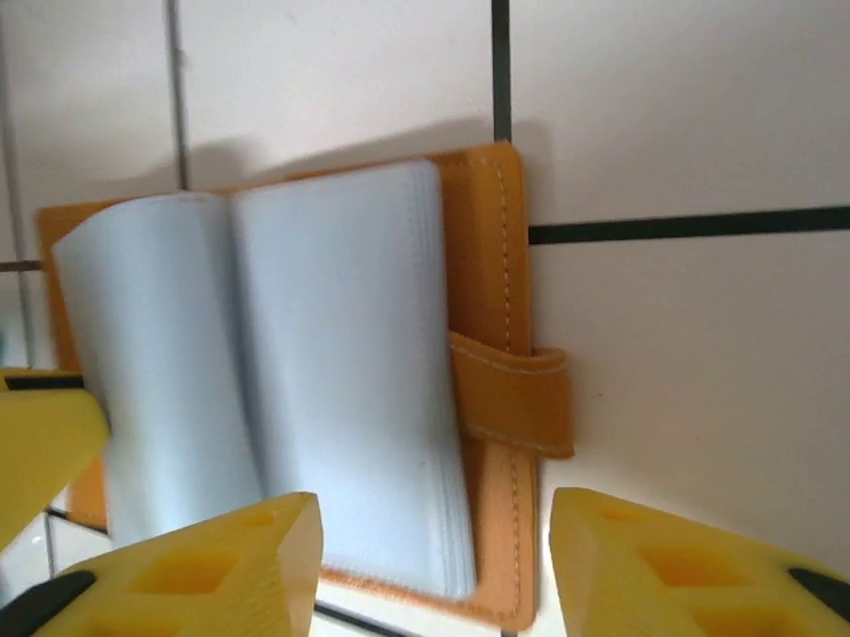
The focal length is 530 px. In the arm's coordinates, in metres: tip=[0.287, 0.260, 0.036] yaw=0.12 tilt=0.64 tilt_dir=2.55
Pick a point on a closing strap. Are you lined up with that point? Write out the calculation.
Closing strap: at (511, 392)
Where the gripper would land, going straight down: (482, 480)
Error right in the picture ≈ 0.007 m
Error up in the picture ≈ 0.020 m
Picture right, in the arm's axes = (cos(yaw), sin(yaw)) = (cos(0.12), sin(0.12)) = (0.993, 0.120)
Picture up, in the arm's axes = (-sin(yaw), cos(yaw)) = (-0.120, 0.993)
Move = error right × picture right + error up × picture up = 0.007 × (0.993, 0.120) + 0.020 × (-0.120, 0.993) = (0.005, 0.021) m
Target = tip + move = (0.287, 0.260) + (0.005, 0.021) = (0.292, 0.281) m
Length of the move = √(0.005² + 0.021²) = 0.022 m
Lined up (within 0.02 m)? 0.022 ≥ 0.02, so no
